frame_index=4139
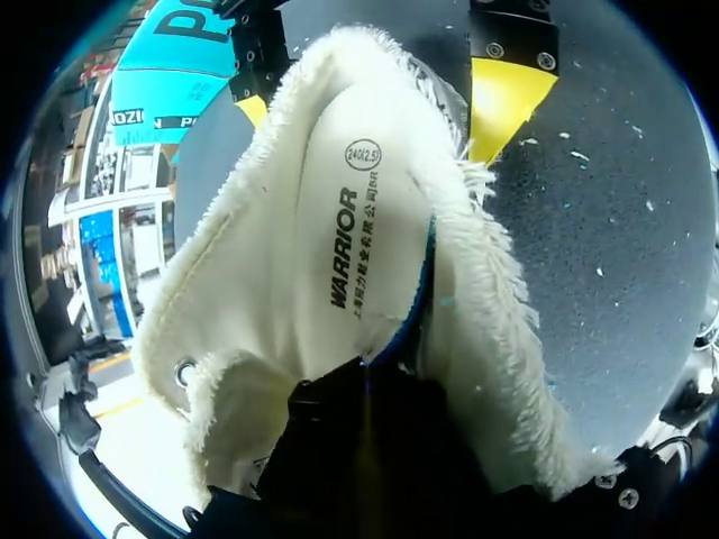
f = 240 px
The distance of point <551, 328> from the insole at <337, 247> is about 3.7 inches.
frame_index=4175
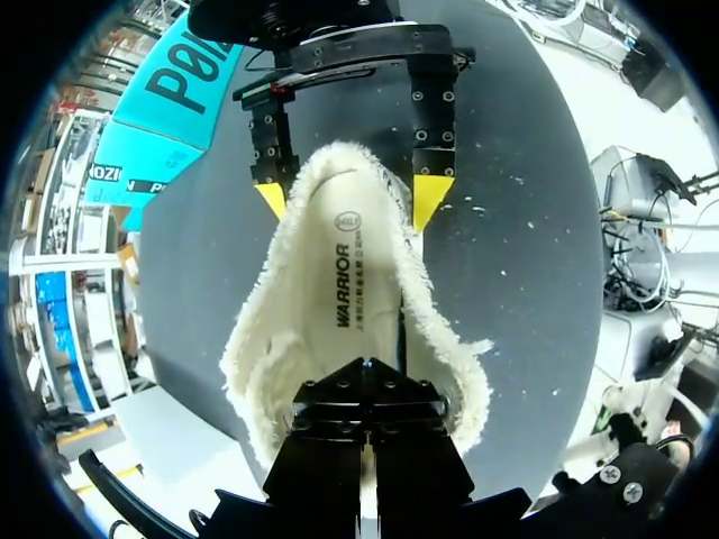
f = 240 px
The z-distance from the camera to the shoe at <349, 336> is 5.1 inches.
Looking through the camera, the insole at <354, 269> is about 5.2 inches away.
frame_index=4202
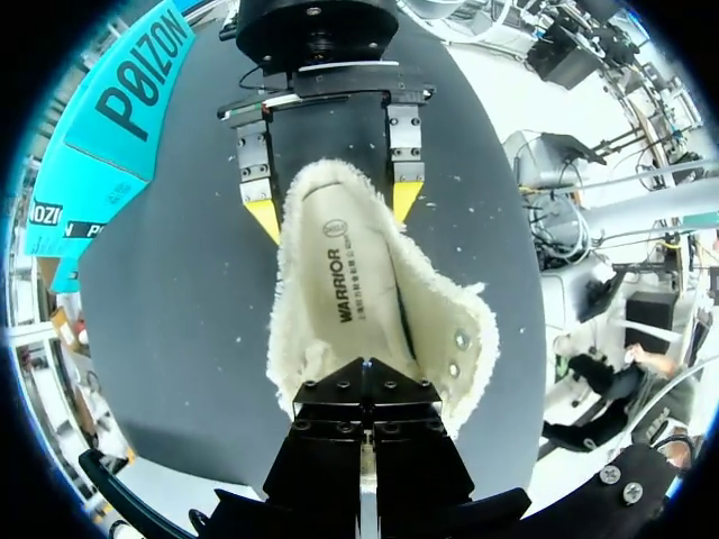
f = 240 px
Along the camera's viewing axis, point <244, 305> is 7.1 inches out.
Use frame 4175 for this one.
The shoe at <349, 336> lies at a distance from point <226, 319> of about 6.3 inches.
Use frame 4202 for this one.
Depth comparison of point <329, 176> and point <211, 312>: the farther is point <211, 312>.
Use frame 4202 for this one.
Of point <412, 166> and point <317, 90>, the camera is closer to point <317, 90>.
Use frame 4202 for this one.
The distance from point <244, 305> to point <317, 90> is 6.7 inches.
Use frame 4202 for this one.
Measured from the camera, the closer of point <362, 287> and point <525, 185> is point <362, 287>.
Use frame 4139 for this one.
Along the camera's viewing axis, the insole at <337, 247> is 3.7 inches out.
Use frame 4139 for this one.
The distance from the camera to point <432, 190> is 2.9 inches.
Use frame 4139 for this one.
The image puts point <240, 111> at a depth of 6.4 inches.
